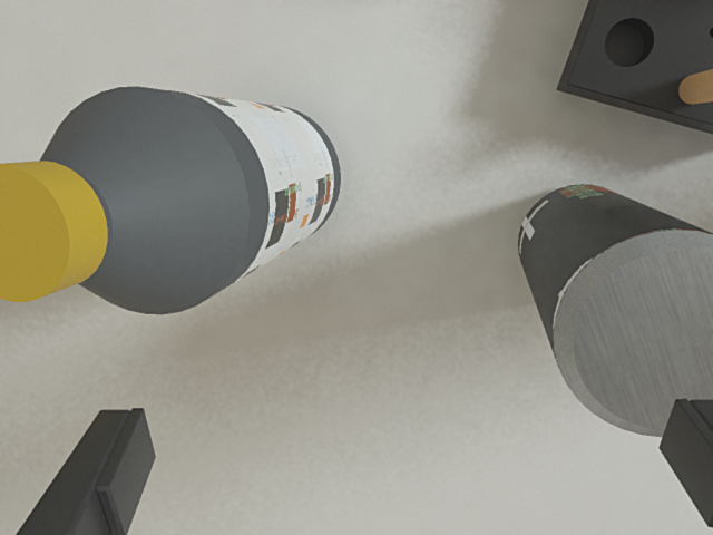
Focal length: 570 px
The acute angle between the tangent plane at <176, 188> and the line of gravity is 32 deg.
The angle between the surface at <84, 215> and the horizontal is 90 deg.
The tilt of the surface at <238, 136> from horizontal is 90 deg.
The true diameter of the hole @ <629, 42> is 1.7 centimetres.
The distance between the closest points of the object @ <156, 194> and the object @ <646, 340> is 8.7 centimetres.
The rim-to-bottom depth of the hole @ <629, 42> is 1.4 centimetres.
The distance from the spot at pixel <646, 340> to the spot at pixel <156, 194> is 12.5 centimetres.
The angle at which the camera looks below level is 73 deg.
